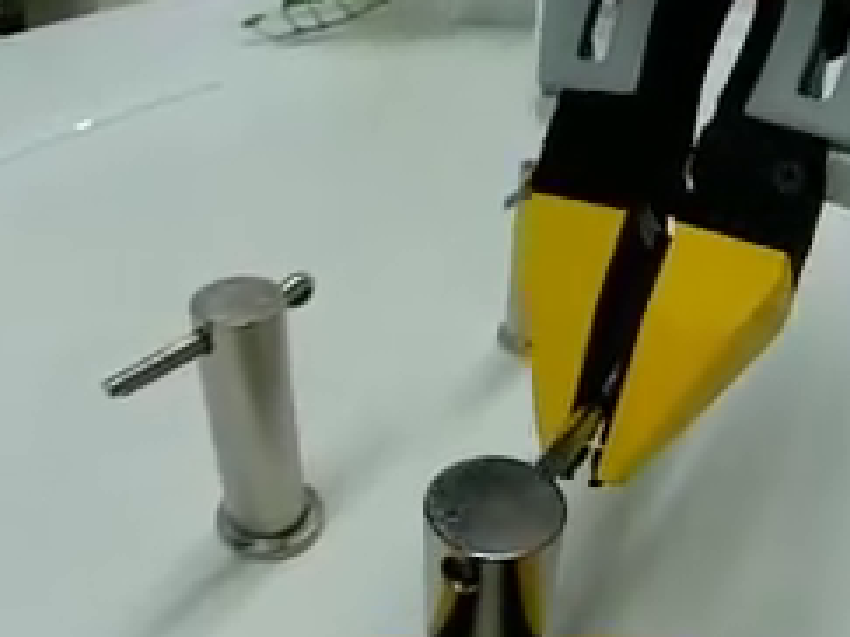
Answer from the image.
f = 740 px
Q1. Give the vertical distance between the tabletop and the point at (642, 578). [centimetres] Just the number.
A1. 0.0

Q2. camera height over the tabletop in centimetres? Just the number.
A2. 13.7

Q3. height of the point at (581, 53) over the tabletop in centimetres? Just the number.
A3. 11.1

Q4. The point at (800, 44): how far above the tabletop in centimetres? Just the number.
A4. 12.1

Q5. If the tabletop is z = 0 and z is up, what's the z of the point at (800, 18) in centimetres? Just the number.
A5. 12.5

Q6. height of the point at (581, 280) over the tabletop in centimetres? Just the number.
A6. 7.7

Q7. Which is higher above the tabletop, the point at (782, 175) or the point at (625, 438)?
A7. point at (782, 175)

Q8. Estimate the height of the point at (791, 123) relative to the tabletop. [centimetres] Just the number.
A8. 10.8

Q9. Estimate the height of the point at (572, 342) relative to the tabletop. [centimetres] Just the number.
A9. 6.8

